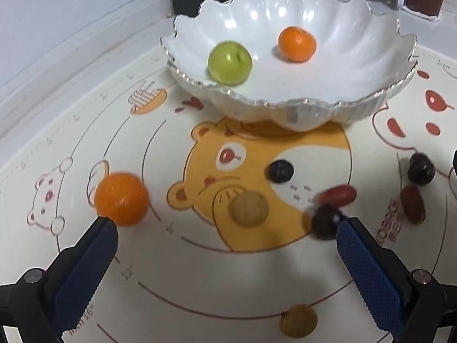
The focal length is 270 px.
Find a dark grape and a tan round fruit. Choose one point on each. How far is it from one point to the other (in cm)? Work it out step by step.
Dark grape: at (279, 171), depth ≈ 21.5 cm
Tan round fruit: at (250, 207), depth ≈ 18.9 cm
Difference across the image ≈ 3.5 cm
Depth difference = 21.5 − 18.9 = 2.6 cm
Total distance = √(difference across the image² + depth difference²) = √(3.5² + 2.6²) = 4.4 cm
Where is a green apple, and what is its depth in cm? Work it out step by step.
Location: (230, 62)
Opposite edges: (209, 54), (249, 74)
Apparent size = √((249 − 209)² + (74 − 54)²) = 45 px
True size ≈ 4.7 cm
Distance from the camera = focal length × true size ÷ apparent size = 270 × 4.7 ÷ 45 = 28.2 cm
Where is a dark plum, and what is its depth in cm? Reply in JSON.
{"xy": [420, 168], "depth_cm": 18.4}
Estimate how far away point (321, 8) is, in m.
0.353
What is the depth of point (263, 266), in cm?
17.6
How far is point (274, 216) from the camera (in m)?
0.201
